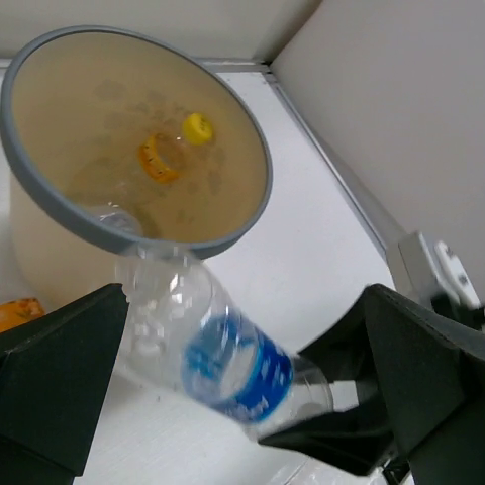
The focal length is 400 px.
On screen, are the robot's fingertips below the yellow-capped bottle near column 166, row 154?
Yes.
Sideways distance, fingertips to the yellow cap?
Estimate: 66 mm left.
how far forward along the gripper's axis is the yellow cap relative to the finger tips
318 mm.
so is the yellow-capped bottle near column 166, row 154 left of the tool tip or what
yes
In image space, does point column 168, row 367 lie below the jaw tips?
Yes.
